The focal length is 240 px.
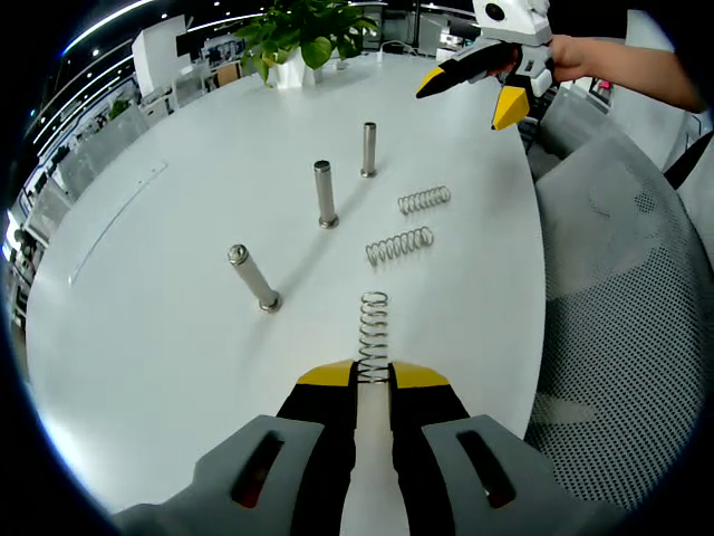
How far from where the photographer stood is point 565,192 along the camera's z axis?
8.23 inches

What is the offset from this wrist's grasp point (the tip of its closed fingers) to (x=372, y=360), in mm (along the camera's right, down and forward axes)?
(0, 3, 25)

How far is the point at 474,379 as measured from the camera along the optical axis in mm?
132

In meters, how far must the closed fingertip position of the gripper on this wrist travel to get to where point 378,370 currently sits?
0.022

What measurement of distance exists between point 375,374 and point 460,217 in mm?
162

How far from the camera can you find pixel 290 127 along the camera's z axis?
1.074ft

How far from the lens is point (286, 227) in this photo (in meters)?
0.201

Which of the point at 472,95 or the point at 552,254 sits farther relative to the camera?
the point at 472,95

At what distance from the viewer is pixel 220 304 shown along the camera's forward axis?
15.7 centimetres

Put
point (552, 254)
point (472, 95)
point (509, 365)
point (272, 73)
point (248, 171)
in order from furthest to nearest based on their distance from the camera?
point (472, 95) → point (272, 73) → point (248, 171) → point (552, 254) → point (509, 365)

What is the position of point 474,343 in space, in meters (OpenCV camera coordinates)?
(0.075, 0.057, 0.147)

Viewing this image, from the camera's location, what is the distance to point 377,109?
0.374m

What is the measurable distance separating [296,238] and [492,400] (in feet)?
0.645

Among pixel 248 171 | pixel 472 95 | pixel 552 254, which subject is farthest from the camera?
pixel 472 95

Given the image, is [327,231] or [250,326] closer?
[250,326]

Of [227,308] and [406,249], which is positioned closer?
[227,308]

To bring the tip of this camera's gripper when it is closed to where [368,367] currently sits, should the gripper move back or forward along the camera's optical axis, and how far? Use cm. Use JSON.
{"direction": "forward", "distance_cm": 2.2}

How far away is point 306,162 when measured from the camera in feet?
0.856

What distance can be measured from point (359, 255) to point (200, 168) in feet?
0.961

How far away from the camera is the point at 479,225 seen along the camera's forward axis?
0.690ft

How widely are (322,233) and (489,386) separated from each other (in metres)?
0.175

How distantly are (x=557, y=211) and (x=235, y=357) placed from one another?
1.182 feet

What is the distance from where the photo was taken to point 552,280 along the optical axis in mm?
193

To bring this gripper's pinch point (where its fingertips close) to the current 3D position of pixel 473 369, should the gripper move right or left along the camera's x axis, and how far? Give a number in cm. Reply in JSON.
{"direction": "right", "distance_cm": 6.8}

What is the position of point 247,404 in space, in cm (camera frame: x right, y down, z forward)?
(-7.8, 9.2, 11.8)

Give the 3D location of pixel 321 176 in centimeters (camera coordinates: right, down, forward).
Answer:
(-3.2, -6.0, 15.8)

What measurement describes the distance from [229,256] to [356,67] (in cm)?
95.4
